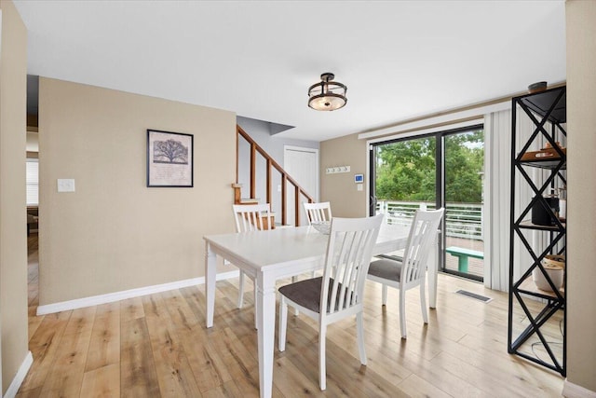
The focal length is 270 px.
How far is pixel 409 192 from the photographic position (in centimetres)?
409

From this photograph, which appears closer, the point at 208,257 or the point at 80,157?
the point at 208,257

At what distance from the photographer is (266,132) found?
5.01 m

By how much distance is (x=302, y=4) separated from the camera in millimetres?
1536

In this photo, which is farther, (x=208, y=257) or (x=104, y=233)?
(x=104, y=233)

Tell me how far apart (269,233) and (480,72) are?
2297mm

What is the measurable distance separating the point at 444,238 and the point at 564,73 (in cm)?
209

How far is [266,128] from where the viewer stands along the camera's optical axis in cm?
502

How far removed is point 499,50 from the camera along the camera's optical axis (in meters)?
2.02

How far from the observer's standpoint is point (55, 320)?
7.83ft

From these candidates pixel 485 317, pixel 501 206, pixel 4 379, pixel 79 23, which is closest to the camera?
pixel 4 379

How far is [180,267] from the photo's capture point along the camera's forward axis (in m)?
3.17

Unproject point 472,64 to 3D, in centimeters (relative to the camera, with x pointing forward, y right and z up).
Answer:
(222, 141, 109)

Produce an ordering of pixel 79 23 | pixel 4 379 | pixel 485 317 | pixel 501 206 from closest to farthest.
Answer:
pixel 4 379 < pixel 79 23 < pixel 485 317 < pixel 501 206

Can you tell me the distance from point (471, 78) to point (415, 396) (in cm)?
256

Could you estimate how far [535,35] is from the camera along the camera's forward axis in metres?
1.82

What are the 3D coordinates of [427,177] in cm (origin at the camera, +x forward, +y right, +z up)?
(382, 181, 30)

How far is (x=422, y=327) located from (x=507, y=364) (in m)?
0.58

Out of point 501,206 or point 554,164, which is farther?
point 501,206

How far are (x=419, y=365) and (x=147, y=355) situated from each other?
1.80 meters

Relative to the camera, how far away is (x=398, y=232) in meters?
2.53

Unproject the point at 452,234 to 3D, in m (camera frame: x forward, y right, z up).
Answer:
(3.63, 2.03, -0.47)

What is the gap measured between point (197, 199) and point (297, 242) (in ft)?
5.84
